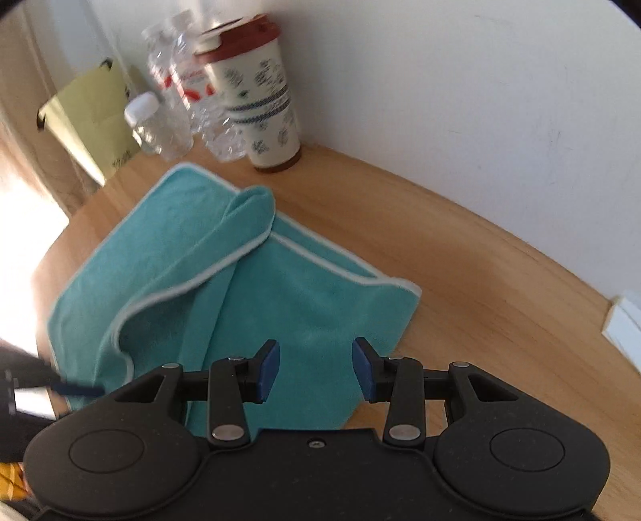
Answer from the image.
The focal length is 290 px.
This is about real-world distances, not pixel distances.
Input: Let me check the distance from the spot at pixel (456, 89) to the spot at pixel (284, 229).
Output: They're about 0.212 m apart.
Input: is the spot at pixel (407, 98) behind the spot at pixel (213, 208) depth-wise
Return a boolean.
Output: False
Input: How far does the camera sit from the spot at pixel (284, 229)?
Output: 0.298 m or so.
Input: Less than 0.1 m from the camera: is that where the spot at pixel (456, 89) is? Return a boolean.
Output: False
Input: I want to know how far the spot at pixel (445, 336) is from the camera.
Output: Somewhere near 0.217 m.
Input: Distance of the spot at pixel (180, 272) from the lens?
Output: It's roughly 0.295 m from the lens.
